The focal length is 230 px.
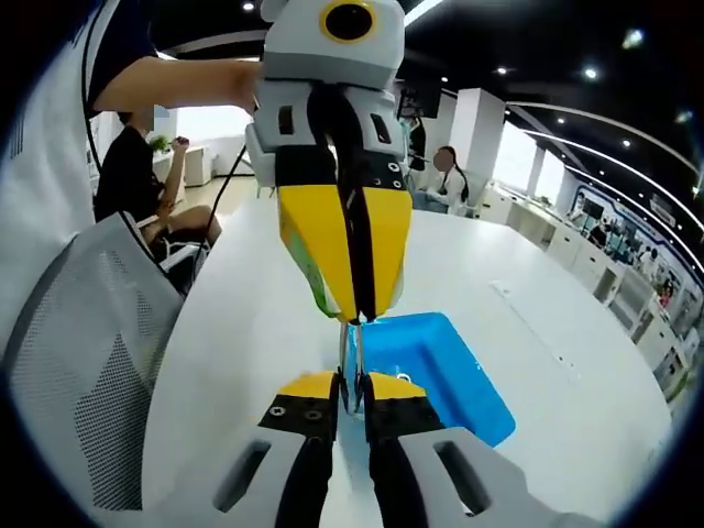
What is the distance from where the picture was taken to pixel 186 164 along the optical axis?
282.9cm

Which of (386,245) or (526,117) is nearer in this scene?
(386,245)

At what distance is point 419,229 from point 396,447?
644 millimetres

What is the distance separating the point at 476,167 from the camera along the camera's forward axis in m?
3.545

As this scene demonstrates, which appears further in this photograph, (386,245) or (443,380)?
(443,380)

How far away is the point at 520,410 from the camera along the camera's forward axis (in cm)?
19.5

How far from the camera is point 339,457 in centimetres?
15.3

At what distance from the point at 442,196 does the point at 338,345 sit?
7.087ft

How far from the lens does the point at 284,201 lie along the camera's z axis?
74 millimetres

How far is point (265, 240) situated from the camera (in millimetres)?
451

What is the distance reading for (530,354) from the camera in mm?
280

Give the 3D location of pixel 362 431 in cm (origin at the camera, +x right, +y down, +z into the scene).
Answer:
(0.8, 15.2, 17.9)

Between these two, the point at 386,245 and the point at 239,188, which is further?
the point at 239,188

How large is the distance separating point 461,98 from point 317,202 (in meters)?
4.897

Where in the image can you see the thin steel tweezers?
(359, 359)

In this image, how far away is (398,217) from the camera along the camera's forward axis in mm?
85

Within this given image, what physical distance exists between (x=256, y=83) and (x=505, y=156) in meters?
5.503

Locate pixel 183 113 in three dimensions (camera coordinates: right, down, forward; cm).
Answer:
(-320.4, -291.2, 271.2)
